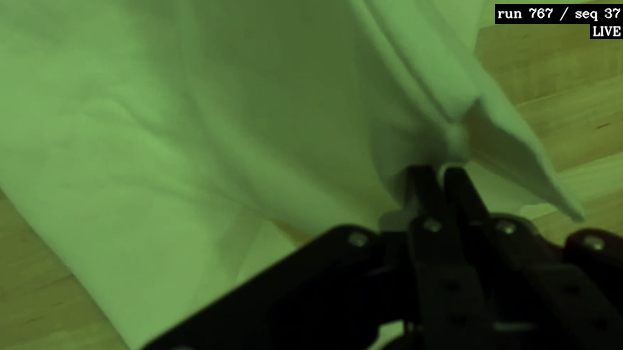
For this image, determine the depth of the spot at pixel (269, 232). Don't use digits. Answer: Thirty centimetres
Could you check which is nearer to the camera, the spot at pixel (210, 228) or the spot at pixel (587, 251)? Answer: The spot at pixel (587, 251)
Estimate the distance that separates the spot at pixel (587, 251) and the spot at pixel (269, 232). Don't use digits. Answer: Twenty-one centimetres
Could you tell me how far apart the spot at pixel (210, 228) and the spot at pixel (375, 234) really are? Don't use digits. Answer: Nineteen centimetres
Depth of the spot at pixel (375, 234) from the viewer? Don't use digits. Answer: Twelve centimetres
